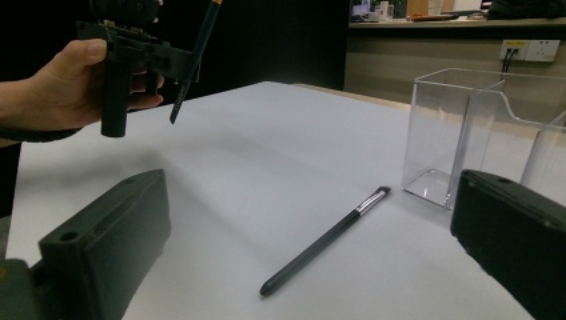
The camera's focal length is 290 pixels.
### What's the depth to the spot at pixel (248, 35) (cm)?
118.8 cm

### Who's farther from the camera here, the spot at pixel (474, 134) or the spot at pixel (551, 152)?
The spot at pixel (474, 134)

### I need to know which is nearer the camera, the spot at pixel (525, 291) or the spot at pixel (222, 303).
The spot at pixel (525, 291)

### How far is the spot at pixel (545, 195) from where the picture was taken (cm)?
17.7 cm

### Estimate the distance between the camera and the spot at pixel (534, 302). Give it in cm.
6.2 cm

